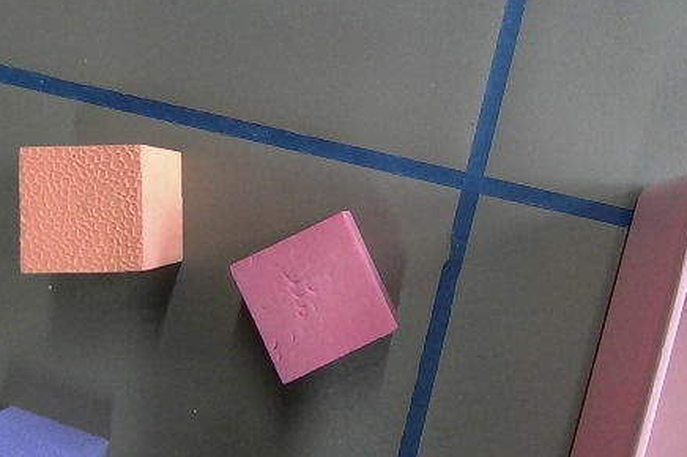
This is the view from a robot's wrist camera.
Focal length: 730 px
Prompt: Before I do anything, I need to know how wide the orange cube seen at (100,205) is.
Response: Around 7.9 cm across.

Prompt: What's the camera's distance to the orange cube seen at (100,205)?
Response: That's 34.3 cm.

